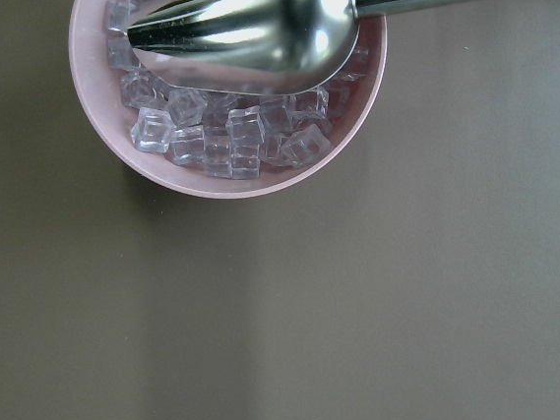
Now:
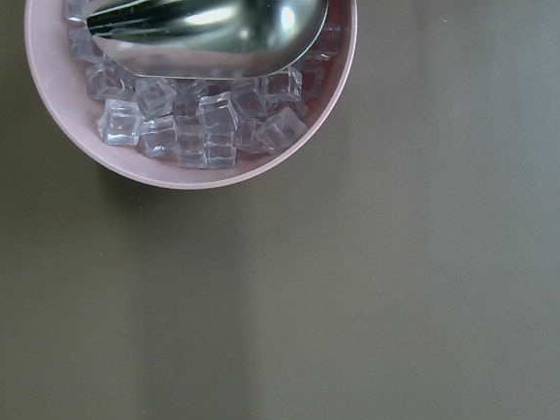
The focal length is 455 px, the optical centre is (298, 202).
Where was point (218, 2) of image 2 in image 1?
[256, 22]
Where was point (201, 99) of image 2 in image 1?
[230, 112]
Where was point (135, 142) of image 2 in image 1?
[164, 149]
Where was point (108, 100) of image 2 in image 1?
[142, 108]
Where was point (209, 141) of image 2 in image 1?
[235, 152]
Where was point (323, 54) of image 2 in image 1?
[349, 75]
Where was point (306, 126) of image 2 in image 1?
[331, 143]
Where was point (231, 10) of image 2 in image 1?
[268, 30]
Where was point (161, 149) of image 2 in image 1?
[189, 157]
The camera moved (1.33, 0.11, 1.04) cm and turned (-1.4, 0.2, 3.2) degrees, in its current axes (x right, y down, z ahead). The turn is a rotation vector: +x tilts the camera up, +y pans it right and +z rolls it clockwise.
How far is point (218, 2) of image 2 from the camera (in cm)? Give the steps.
Same point in image 1: (256, 22)
Lens distortion: small
Corrected for the turn = (256, 22) rotated by (1.4, -0.2, -3.2) degrees = (244, 12)
Shift in x = 244 - 218 = 26 px
Pixels from centre = 244 - 298 = -54 px
Depth = (focal length · move right - pixels from centre · move ahead) / shift = (455 · 1.33 - (-54) · 1.04) / 26 = (605.15 - (-56.16)) / 26 = 661.31 / 26 = 25.4 cm
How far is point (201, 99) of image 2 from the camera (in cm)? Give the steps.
Same point in image 1: (230, 112)
Lens distortion: small
Corrected for the turn = (230, 112) rotated by (1.4, -0.2, -3.2) degrees = (223, 104)
Shift in x = 223 - 201 = 22 px
Pixels from centre = 223 - 298 = -75 px
Depth = (focal length · move right - pixels from centre · move ahead) / shift = (455 · 1.33 - (-75) · 1.04) / 22 = (605.15 - (-78)) / 22 = 683.15 / 22 = 31.1 cm
